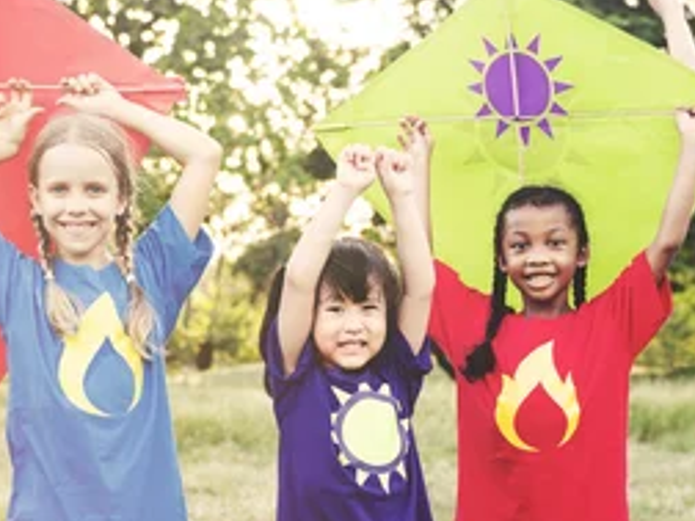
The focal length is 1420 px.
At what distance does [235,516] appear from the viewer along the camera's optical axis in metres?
9.76

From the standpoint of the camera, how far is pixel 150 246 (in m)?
4.03

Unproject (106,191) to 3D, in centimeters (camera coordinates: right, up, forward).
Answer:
(-67, 19, 391)

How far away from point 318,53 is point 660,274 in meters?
10.4

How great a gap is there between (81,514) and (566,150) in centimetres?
200

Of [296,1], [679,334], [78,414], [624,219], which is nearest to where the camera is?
[78,414]

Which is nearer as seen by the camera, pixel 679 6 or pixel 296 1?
pixel 679 6

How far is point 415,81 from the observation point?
15.2 ft

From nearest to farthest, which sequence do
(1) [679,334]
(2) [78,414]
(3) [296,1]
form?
1. (2) [78,414]
2. (3) [296,1]
3. (1) [679,334]

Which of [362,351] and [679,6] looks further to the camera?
[679,6]

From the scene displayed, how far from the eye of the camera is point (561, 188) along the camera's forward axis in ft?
15.1

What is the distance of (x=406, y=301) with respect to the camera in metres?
4.09

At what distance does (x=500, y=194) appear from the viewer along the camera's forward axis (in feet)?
15.2

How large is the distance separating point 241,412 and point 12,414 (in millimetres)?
9646

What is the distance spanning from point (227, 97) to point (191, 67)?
0.46 m

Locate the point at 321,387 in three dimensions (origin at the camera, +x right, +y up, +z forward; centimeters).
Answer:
(-7, -35, 398)

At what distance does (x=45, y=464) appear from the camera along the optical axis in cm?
374

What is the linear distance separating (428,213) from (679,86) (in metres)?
0.87

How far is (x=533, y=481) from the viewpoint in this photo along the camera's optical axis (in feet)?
13.9

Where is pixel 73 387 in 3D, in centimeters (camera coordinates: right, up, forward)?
(-74, -34, 379)

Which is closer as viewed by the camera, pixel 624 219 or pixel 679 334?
pixel 624 219

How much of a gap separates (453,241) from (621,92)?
2.37 ft

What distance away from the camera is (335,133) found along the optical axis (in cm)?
453
